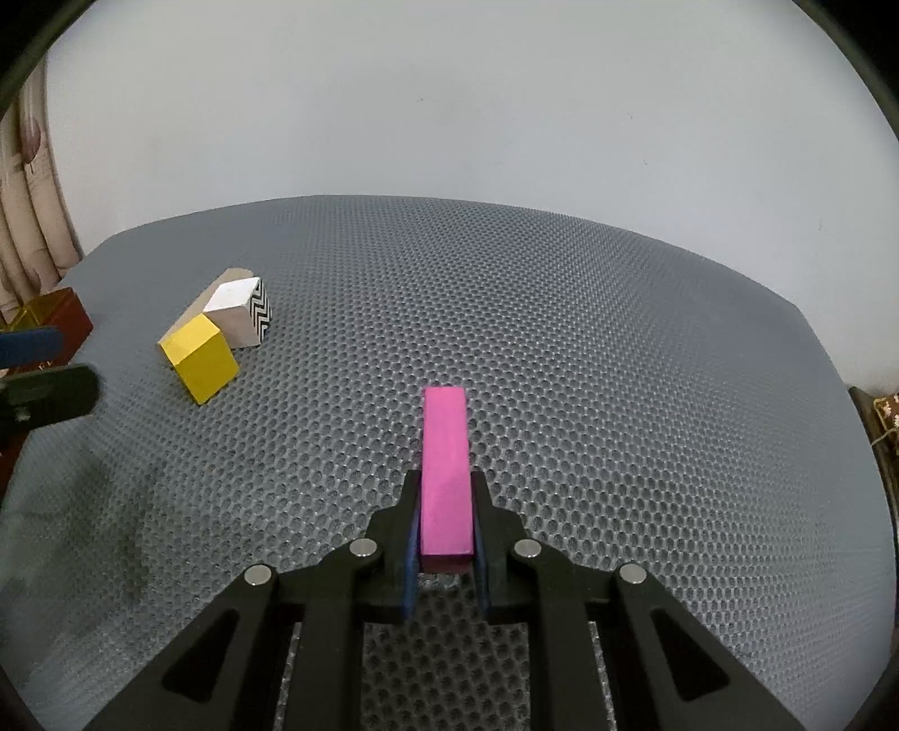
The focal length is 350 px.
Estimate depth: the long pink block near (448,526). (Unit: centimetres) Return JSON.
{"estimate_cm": 9.6}
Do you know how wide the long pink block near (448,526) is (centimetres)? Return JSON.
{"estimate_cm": 1.6}
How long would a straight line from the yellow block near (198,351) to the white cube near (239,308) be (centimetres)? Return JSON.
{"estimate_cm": 4.1}
